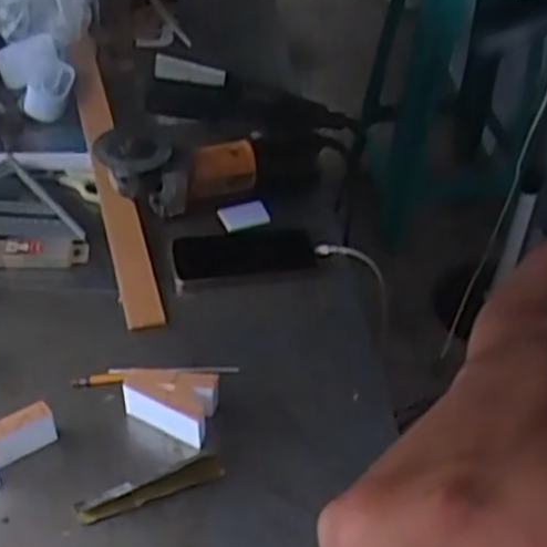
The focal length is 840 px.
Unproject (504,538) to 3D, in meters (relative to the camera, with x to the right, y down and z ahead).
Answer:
(0.046, 0.053, 0.165)

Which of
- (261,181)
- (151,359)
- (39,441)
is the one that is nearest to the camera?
(39,441)

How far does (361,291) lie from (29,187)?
43.2 centimetres

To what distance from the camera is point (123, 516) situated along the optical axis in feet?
2.318

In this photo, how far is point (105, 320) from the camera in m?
0.920

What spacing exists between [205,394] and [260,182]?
13.30 inches

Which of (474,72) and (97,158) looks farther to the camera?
(474,72)

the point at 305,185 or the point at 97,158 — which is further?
the point at 305,185

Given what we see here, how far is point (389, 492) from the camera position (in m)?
0.186

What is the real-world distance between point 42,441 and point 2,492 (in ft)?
0.194

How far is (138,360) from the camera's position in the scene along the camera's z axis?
2.841 feet

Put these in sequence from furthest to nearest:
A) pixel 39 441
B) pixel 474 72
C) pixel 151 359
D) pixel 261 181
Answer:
pixel 474 72, pixel 261 181, pixel 151 359, pixel 39 441

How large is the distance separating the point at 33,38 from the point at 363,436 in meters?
0.788

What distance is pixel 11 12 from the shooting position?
1224 mm

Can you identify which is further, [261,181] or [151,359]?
[261,181]

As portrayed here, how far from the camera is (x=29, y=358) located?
2.794 ft

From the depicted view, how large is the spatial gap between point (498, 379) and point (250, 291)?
2.358 ft

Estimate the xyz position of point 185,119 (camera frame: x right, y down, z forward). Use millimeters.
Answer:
(-122, -204, 1178)

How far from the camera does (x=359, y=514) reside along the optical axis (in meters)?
0.185

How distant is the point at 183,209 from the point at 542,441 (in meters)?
0.842

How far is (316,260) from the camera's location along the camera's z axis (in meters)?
0.992

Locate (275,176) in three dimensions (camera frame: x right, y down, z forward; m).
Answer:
(0.000, -0.112, 1.041)

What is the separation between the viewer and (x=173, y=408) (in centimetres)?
76.1
